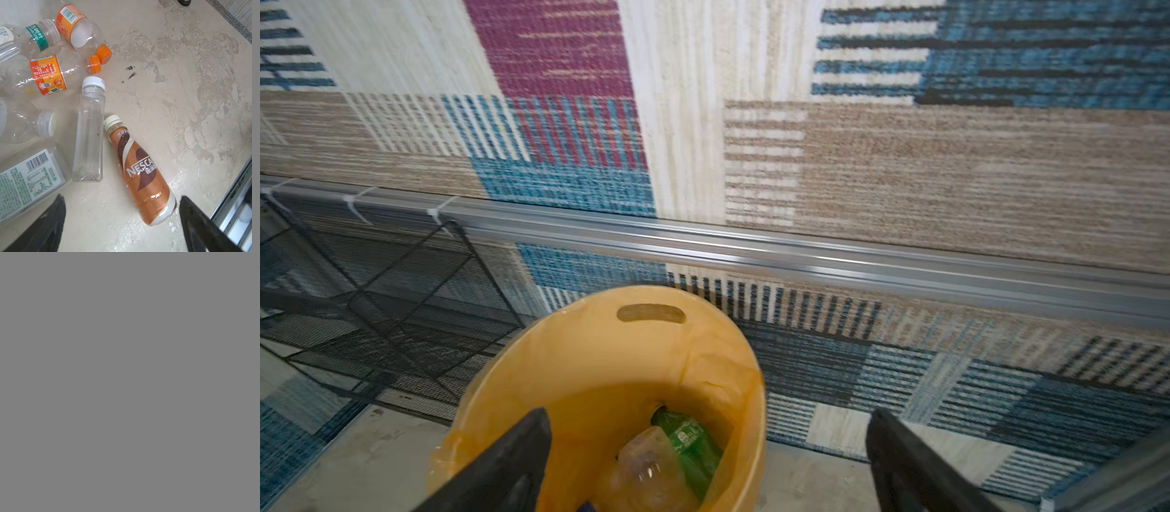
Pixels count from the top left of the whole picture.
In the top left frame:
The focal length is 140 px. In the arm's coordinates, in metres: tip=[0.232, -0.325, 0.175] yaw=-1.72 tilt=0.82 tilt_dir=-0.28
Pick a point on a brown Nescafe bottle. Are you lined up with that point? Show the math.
Brown Nescafe bottle: pixel (138, 172)
Spot straight below the gripper: (107, 186)
Gap right in the image ≈ 0.039 m
Gap up in the image ≈ 0.020 m
Image right, in the arm's axes = (cos(yaw), sin(yaw)) = (cos(-1.72), sin(-1.72)) = (-0.149, -0.989)
Image up, in the arm's axes = (-sin(yaw), cos(yaw)) = (0.989, -0.149)
Move = gap right * image right + gap up * image up = 0.039 * (-0.149, -0.989) + 0.020 * (0.989, -0.149) = (0.014, -0.042) m
Goal = tip + move = (0.232, -0.325) + (0.014, -0.042) = (0.246, -0.367) m
Length of the move = sqrt(0.014^2 + (-0.042)^2) = 0.044 m
Lined up (within 0.02 m)? 0.044 >= 0.02, so no
